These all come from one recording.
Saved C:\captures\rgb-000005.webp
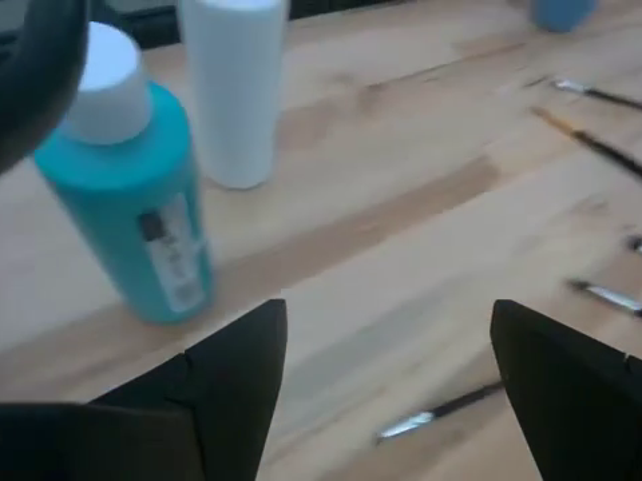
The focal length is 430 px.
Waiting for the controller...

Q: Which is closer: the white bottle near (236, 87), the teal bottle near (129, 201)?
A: The teal bottle
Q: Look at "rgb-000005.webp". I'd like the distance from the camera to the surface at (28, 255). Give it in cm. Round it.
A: Approximately 26 centimeters
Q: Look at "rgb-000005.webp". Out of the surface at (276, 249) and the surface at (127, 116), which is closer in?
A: The surface at (127, 116)
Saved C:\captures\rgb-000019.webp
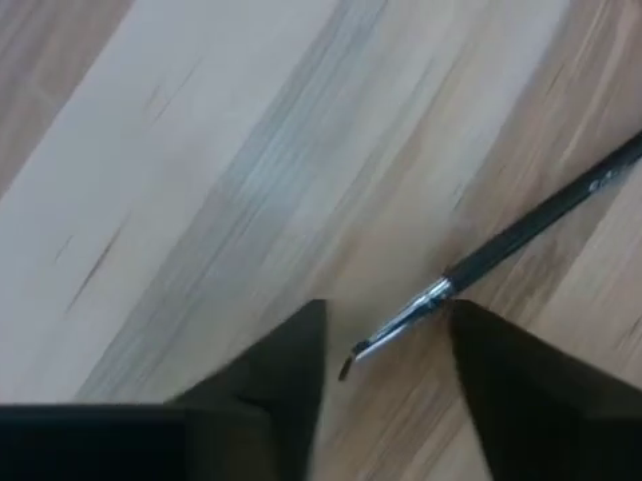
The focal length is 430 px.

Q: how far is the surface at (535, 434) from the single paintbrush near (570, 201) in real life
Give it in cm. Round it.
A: Approximately 6 centimeters
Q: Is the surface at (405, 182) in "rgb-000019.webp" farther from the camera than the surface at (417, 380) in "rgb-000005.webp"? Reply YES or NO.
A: NO
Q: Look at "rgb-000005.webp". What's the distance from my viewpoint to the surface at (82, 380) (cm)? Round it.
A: Approximately 23 centimeters
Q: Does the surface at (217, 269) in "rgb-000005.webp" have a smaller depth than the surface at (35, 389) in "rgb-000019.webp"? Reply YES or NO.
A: NO
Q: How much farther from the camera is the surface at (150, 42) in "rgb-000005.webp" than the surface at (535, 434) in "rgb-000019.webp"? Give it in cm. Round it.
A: 28 centimeters
